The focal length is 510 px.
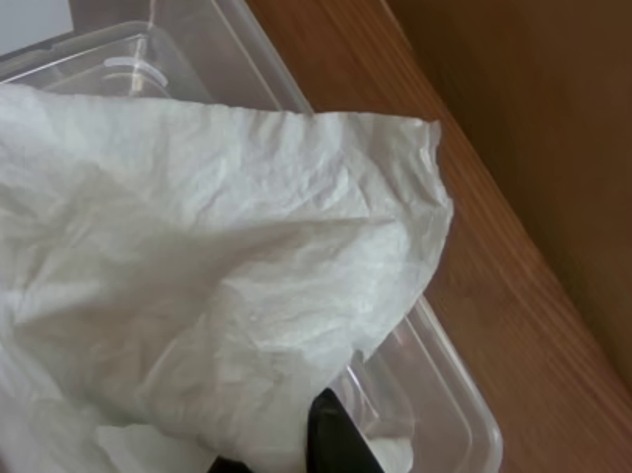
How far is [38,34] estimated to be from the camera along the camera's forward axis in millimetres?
260

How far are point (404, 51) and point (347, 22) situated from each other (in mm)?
51

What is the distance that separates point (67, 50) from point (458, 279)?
299 mm

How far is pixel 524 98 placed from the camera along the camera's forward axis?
33.6 cm

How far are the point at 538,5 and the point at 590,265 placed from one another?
0.18 m

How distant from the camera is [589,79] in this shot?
29.3 centimetres

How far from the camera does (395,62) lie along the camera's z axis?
0.39m

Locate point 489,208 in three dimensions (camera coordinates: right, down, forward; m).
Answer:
(0.135, -0.022, 0.395)

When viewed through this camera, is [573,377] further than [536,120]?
Yes

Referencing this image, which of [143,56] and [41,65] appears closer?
[41,65]

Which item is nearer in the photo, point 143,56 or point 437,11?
point 143,56

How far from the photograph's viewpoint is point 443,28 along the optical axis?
36.2 cm

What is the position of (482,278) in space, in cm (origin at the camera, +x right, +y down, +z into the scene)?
(12.4, 3.1, 38.1)

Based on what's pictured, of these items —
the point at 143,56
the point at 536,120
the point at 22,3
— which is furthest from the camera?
the point at 536,120

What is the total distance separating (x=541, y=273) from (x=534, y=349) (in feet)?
0.19

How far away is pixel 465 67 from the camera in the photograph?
1.192 feet

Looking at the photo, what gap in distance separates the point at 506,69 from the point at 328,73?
12.2 centimetres

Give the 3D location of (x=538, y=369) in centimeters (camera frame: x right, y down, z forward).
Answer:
(16.7, 10.0, 38.4)

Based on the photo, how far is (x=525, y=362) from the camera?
1.251ft

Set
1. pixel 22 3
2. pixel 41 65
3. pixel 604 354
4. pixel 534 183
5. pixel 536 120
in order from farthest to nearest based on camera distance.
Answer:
pixel 604 354 → pixel 534 183 → pixel 536 120 → pixel 41 65 → pixel 22 3

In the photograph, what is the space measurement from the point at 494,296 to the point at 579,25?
0.19 metres

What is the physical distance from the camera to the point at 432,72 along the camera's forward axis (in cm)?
39.1

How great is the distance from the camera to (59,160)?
176 mm
